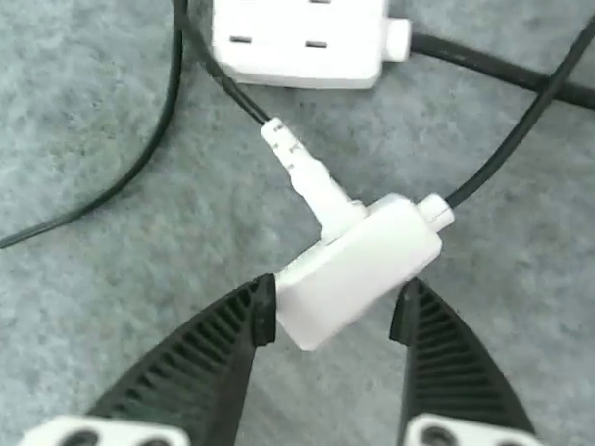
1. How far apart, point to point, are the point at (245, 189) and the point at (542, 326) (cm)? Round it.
11
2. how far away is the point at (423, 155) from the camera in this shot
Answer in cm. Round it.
15
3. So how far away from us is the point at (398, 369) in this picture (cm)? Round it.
16
